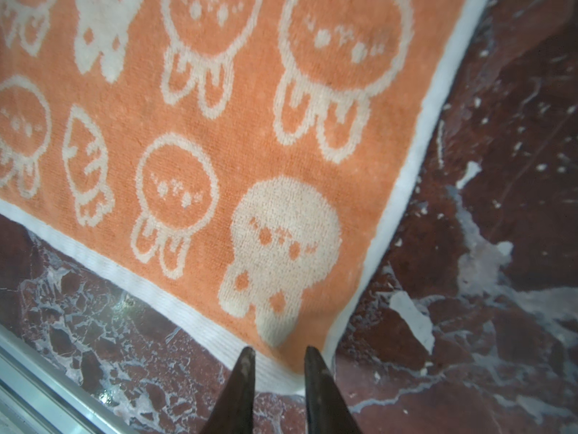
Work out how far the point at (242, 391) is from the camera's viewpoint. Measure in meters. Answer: about 0.070 meters
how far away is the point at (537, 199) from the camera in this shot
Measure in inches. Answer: about 3.6 inches
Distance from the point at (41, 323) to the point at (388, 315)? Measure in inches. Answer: about 9.3 inches
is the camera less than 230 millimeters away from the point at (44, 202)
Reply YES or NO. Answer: YES
